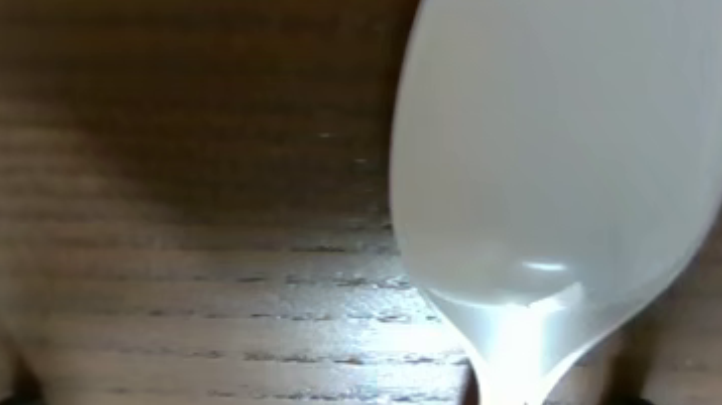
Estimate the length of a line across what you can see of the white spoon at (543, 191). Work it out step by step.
True span ≈ 3.9 cm
Edge pixels: (391, 166), (713, 219)
Apparent span = √((713 − 391)² + (219 − 166)²) = 326 px
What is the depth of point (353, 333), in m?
0.086
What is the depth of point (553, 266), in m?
0.078
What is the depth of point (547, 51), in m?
0.066
